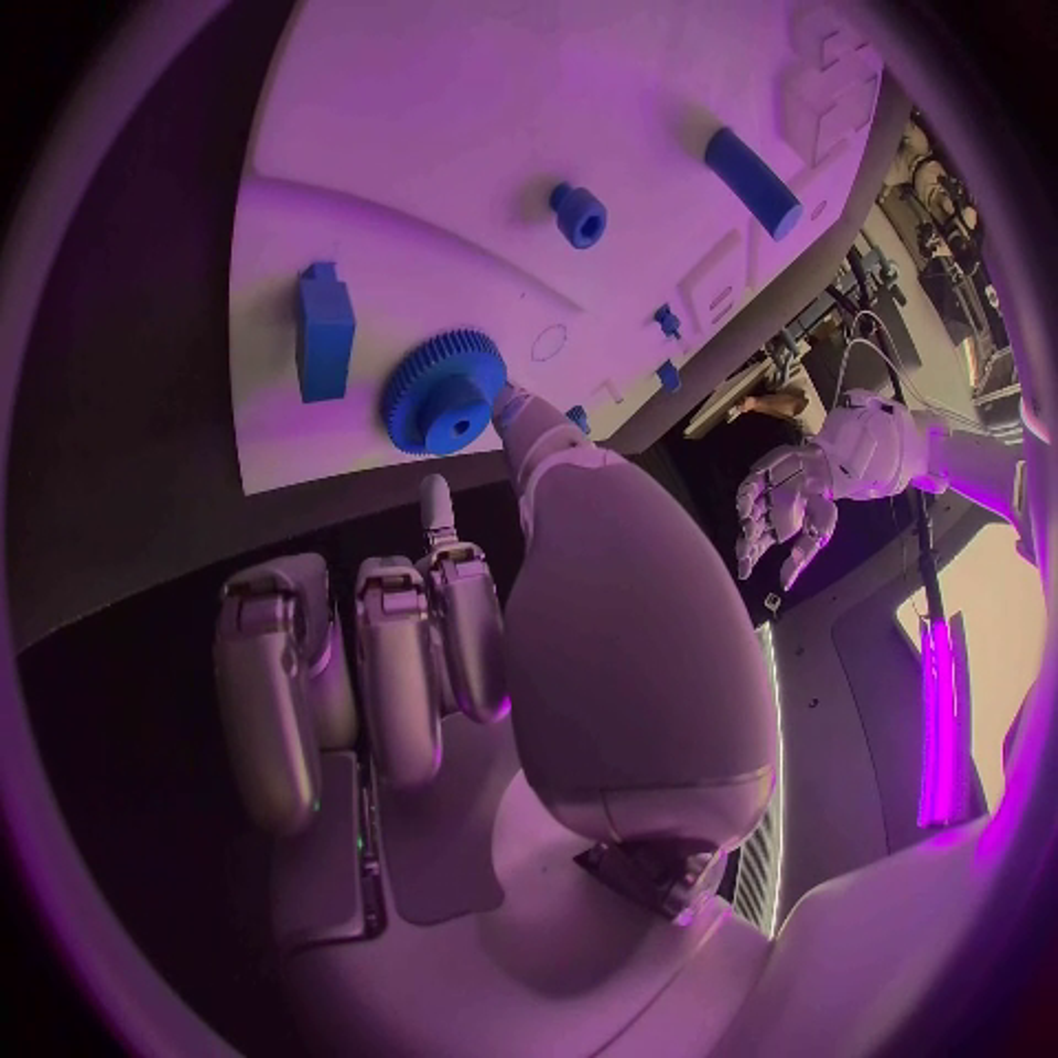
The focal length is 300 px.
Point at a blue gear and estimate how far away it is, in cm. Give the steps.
Pixel: (439, 397)
Edges: (395, 443), (493, 345)
Apparent span = sqrt((493 - 395)**2 + (443 - 345)**2) = 139 px
Actual span ~ 5.5 cm
Distance = focal length * actual span / apparent span = 300 * 5.5 / 139 = 11.9 cm
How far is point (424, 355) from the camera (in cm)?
10.5
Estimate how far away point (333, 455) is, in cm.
12.5
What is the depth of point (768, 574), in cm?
212.6
